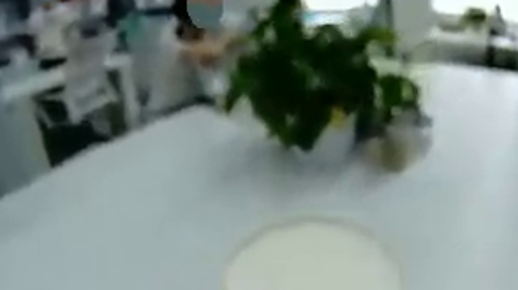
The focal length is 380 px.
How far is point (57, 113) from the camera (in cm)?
224.0
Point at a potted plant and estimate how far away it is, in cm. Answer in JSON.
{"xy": [310, 83], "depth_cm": 62.5}
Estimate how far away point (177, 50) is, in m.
1.407
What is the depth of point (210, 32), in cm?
150.0
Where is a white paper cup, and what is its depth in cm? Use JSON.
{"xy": [314, 289], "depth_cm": 9.5}
